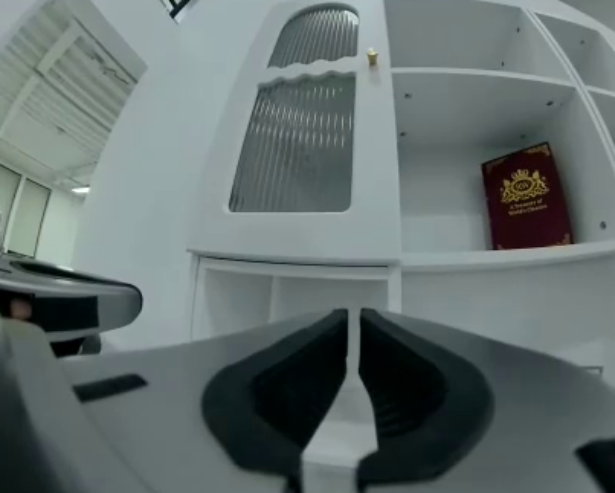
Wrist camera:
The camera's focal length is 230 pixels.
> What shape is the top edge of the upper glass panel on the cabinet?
The top edge of the upper glass panel is a rounded arch.
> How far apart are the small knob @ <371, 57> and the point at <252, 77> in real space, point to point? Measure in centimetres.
The distance is about 23.1 centimetres.
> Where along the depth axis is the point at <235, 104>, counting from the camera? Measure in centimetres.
About 36.7 centimetres.
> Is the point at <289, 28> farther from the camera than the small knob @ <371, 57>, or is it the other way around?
The point at <289, 28> sits farther back.
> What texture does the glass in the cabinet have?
Vertical ribbed or fluted lines
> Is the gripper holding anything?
No, the gripper doesn't appear to be holding any object.
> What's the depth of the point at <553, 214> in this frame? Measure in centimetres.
That's 27.7 centimetres.
